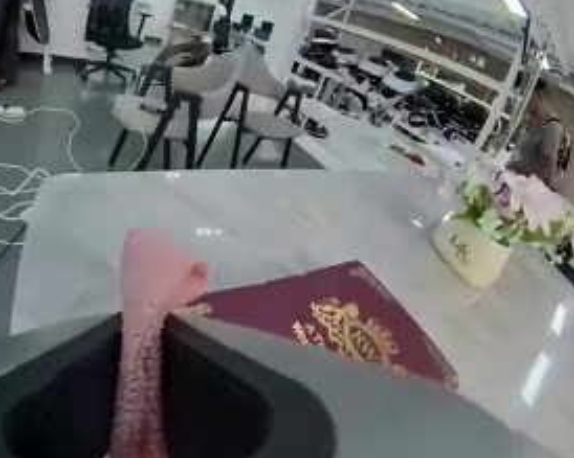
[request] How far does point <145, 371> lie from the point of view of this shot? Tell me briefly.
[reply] 3.5 inches, roughly.
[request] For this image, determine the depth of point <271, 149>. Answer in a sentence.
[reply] The camera is 106.4 inches from point <271, 149>.
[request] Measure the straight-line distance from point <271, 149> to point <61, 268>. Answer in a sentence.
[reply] The distance is about 101.5 inches.
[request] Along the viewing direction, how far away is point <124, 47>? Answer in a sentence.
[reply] It's roughly 97.5 inches from the lens.
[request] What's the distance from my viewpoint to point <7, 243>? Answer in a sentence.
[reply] Its depth is about 35.1 inches.
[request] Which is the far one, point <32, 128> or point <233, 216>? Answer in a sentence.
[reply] Point <32, 128> is the more distant one.
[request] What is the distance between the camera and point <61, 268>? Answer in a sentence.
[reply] Point <61, 268> sits about 8.8 inches away.
